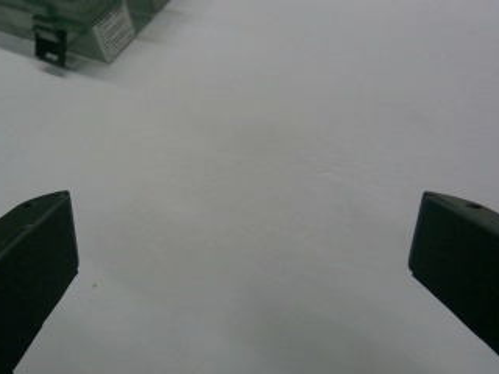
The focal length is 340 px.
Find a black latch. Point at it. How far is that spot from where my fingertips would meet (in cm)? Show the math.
Where the fingertips would meet: at (236, 206), depth ≈ 11.2 cm
Black latch: at (49, 36), depth ≈ 23.4 cm
Ahead = object depth − fingertip depth = 23.4 − 11.2 = 12.2 cm
Right of the fingertips ≈ -12.1 cm
Down from the fingertips ≈ -11.1 cm
Straight-line distance = √(ahead² + right² + down²) = √(12.2² + (-12.1)² + (-11.1)²) = 20.5 cm
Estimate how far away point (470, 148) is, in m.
0.181
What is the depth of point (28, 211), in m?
0.080
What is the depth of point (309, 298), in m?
0.151
